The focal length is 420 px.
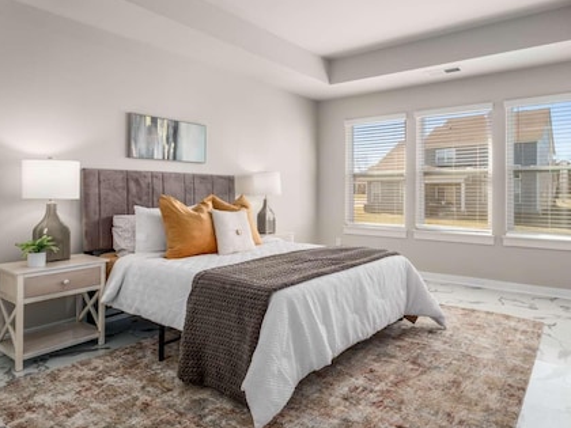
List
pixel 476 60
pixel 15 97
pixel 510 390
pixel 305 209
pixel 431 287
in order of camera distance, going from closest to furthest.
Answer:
pixel 510 390 → pixel 15 97 → pixel 476 60 → pixel 431 287 → pixel 305 209

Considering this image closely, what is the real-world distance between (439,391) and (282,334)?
0.96 meters

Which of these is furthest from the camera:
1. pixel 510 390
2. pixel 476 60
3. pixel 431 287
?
pixel 431 287

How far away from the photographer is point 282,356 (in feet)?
6.87

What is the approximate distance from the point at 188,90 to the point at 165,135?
1.82 ft

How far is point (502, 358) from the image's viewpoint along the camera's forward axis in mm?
2661

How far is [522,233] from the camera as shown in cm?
434

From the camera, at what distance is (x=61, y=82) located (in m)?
3.41

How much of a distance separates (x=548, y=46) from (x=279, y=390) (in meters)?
3.65

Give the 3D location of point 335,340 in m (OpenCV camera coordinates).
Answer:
(0.30, 0.74, 2.46)

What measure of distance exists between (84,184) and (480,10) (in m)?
3.63

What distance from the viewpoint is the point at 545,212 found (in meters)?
4.17

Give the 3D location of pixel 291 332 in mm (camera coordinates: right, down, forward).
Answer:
(42, 610, 2203)

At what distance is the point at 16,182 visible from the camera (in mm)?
3230

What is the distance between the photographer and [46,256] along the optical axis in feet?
10.3

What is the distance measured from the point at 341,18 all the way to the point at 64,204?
9.24 feet

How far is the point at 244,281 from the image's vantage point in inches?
93.2

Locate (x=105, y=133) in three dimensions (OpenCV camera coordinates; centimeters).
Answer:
(-149, -68, 369)

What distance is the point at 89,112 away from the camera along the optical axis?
141 inches

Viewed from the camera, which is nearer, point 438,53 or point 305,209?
point 438,53

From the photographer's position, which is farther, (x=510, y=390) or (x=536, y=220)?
(x=536, y=220)

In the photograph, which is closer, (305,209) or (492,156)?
(492,156)

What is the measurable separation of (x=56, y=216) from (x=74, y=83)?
108cm
